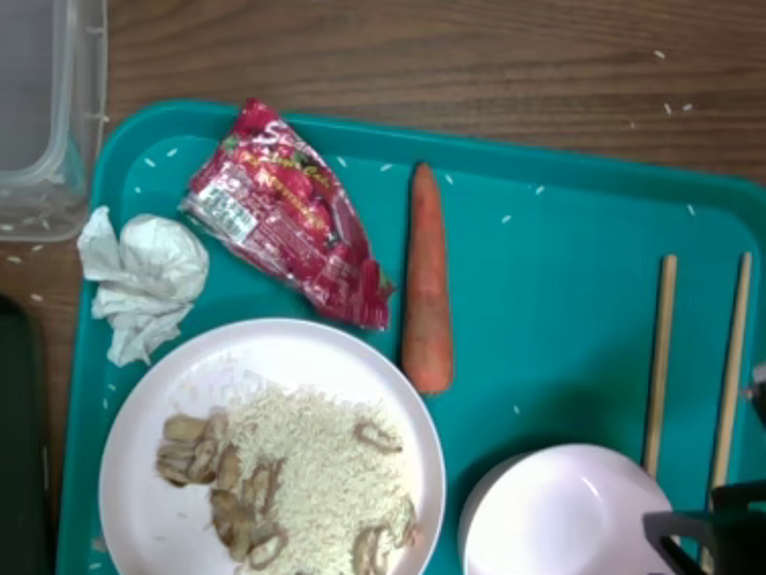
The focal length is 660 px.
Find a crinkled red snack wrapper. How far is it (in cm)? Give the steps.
Position in the image: (267, 202)
Edge pixels: (218, 151), (387, 301)
Size in the image = √((387 - 218)² + (301 - 151)²) = 226 px
Real size ≈ 11.9 cm
Depth = focal length × real size / size in the image = 660 × 11.9 / 226 = 34.8 cm
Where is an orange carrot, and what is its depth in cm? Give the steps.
Position in the image: (425, 336)
Edge pixels: (428, 167), (428, 393)
Size in the image = 393 - 167 = 226 px
Real size ≈ 12.7 cm
Depth = focal length × real size / size in the image = 660 × 12.7 / 226 = 37.1 cm
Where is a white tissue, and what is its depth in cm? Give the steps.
Position in the image: (145, 267)
Edge pixels: (98, 291), (207, 264)
Size in the image = √((207 - 98)² + (291 - 264)²) = 112 px
Real size ≈ 5.6 cm
Depth = focal length × real size / size in the image = 660 × 5.6 / 112 = 33.0 cm
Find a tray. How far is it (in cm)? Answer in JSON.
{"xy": [551, 265], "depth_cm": 38.9}
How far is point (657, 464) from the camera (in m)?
0.399
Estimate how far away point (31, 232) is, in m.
0.359
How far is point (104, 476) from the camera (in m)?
0.346
